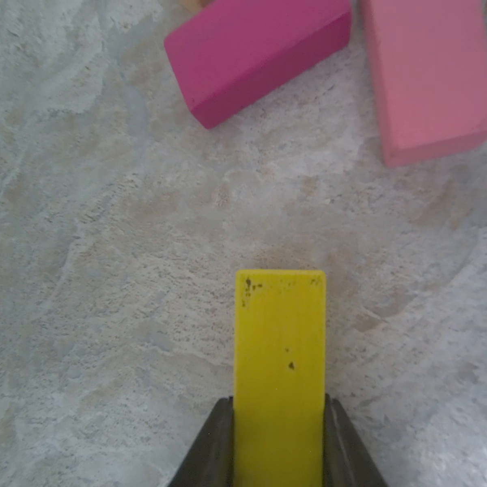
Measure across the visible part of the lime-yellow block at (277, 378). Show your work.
Real span ≈ 2.6 cm
Endpoints: (234, 378), (324, 379)
Span in pixels = √((324 − 234)² + (379 − 378)²) = 90 px
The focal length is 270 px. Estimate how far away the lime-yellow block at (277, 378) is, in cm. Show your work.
Distance = focal length × real span ÷ span in pixels = 270 × 2.6 ÷ 90 = 7.8 cm
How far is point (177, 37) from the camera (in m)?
0.09
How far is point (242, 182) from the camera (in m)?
0.10
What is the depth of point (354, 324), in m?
0.09
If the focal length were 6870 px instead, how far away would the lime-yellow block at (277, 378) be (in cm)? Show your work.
Distance = focal length × real span ÷ span in pixels = 6870 × 2.6 ÷ 90 = 198.5 cm
